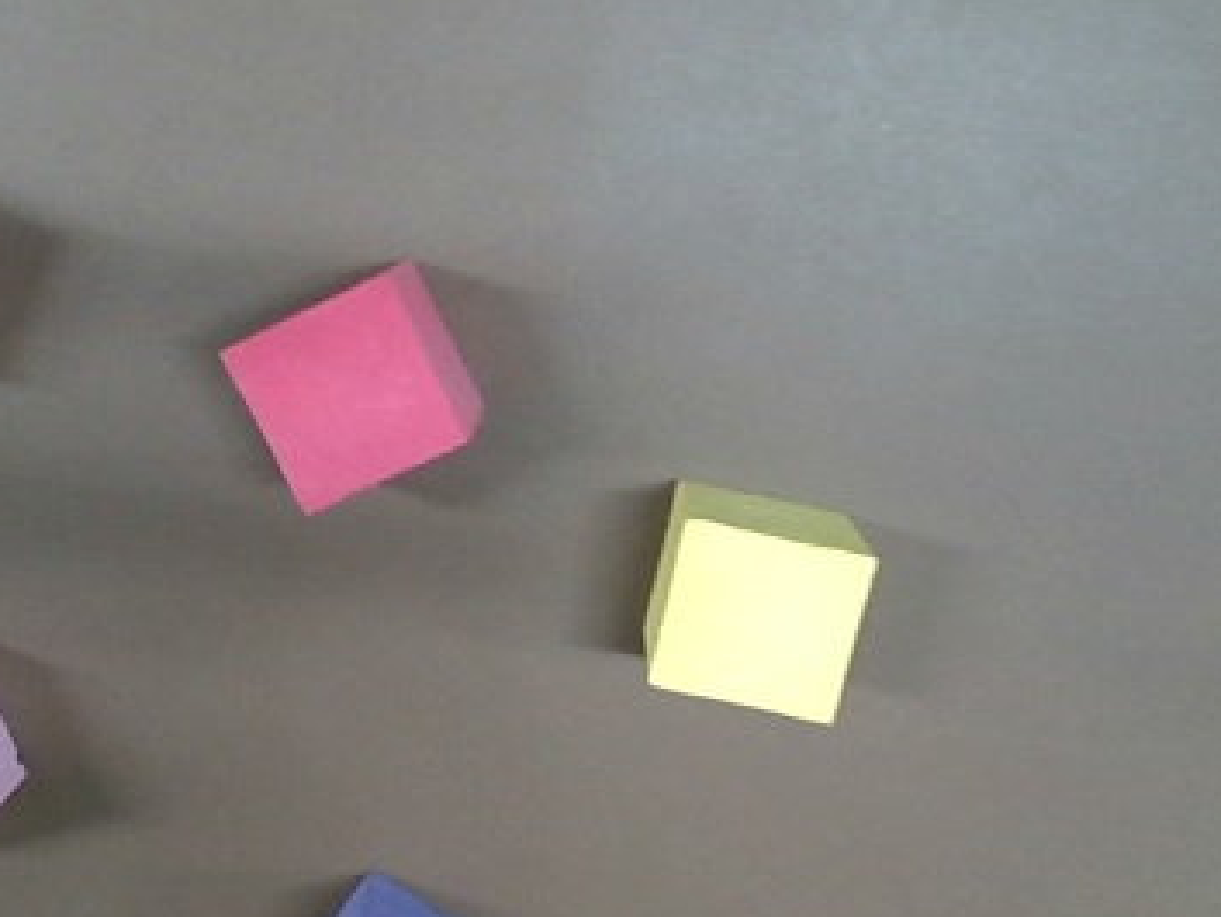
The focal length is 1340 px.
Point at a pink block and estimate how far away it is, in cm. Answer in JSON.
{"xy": [357, 392], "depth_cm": 42.2}
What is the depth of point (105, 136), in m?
0.462
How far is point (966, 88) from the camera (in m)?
0.453
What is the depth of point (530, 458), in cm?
48.5
